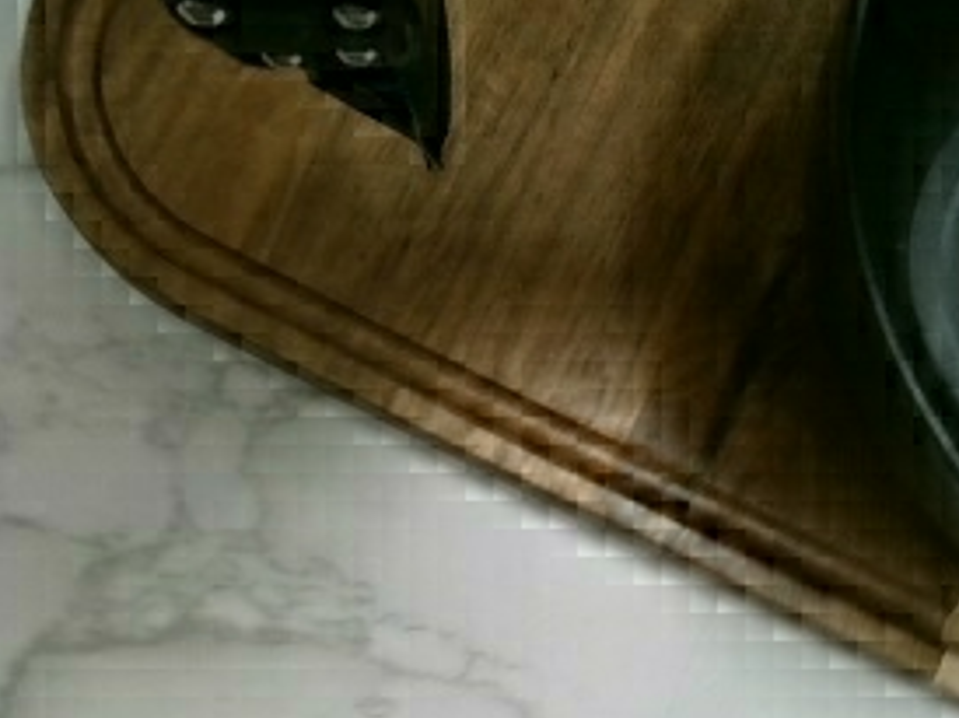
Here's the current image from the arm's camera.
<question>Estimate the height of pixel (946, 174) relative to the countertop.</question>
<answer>20mm</answer>
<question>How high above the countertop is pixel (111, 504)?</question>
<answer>0mm</answer>
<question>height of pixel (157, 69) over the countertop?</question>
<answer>16mm</answer>
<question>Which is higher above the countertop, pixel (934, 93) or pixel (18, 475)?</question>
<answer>pixel (934, 93)</answer>
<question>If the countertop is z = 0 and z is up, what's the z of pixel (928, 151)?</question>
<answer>24mm</answer>
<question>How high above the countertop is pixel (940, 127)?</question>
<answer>24mm</answer>
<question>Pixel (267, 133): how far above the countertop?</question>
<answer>15mm</answer>
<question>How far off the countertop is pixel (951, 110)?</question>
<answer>24mm</answer>
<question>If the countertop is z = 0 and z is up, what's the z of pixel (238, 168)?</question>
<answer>15mm</answer>
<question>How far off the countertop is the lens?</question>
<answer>230mm</answer>
